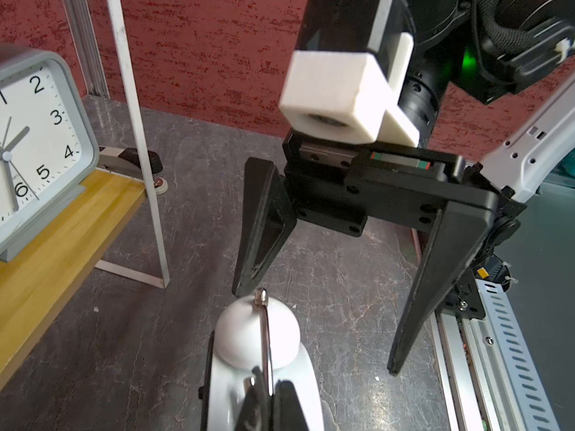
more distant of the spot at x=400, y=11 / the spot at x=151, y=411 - The spot at x=151, y=411
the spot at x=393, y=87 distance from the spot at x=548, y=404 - 46 cm
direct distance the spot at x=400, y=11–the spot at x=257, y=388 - 12 cm
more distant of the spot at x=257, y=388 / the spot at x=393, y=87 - The spot at x=393, y=87
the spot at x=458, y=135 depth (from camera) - 72 cm
